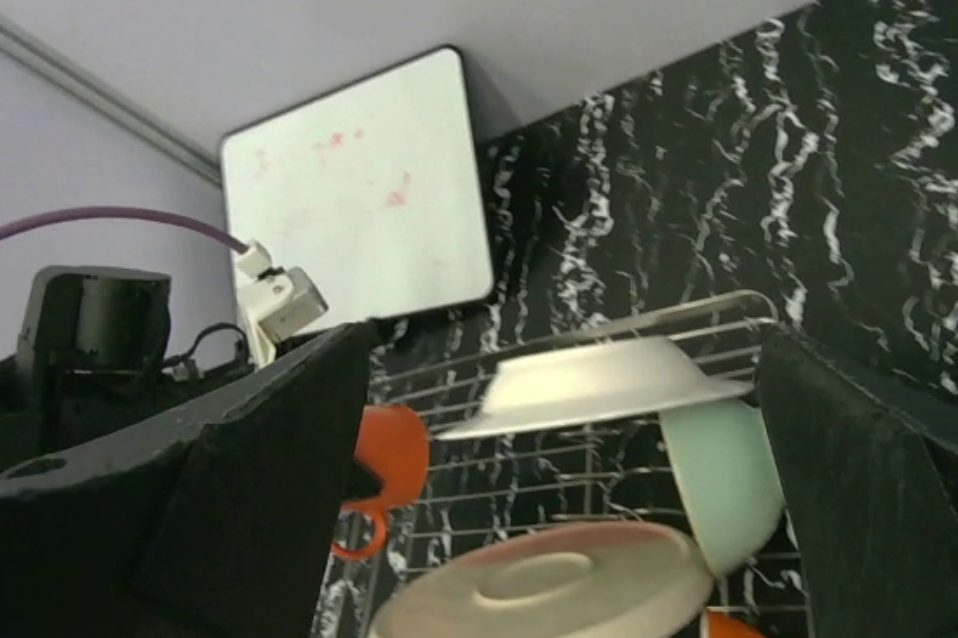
I need to move sideways to line up with the cup seen at x=721, y=457, and the move is 8.9 centimetres to the right.
The forward distance from the fingertips along the gripper's pointing direction to the cup seen at x=721, y=457 is 7.4 centimetres.
